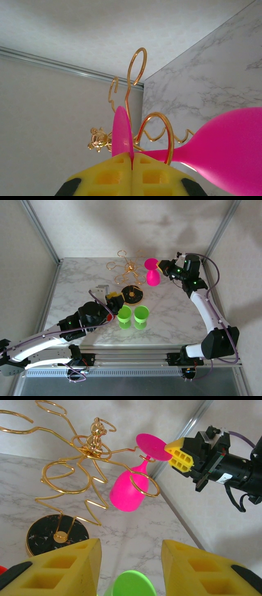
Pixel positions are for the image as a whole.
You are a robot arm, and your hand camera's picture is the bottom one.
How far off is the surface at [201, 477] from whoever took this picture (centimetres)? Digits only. 29.7
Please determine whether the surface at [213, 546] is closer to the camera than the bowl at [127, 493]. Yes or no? no
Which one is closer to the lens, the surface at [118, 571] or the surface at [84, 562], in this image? surface at [84, 562]
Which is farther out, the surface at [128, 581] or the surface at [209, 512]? surface at [209, 512]
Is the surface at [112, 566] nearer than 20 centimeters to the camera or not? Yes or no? no
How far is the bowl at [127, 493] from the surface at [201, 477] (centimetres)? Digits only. 15.0
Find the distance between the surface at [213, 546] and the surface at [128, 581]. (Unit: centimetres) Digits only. 57.6
